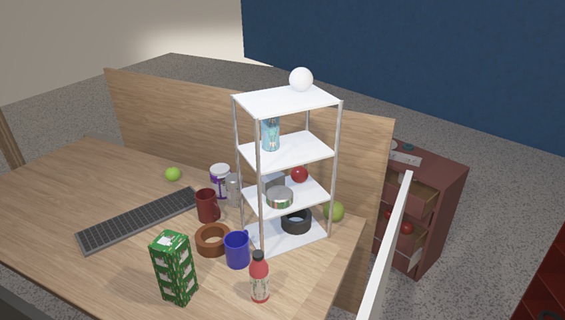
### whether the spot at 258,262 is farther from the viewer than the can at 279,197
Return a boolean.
false

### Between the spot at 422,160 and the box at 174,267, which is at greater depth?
the spot at 422,160

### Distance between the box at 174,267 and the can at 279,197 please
34.9 centimetres

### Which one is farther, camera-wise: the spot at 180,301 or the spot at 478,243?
the spot at 478,243

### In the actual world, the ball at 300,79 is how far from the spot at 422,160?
123.8 centimetres

